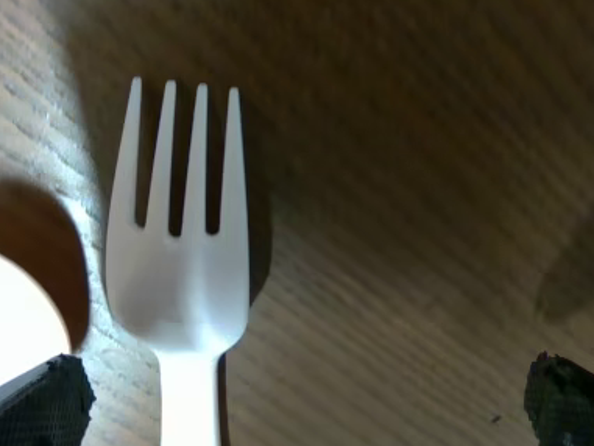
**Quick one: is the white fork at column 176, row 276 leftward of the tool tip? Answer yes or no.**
yes

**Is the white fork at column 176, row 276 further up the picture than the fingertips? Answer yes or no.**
yes

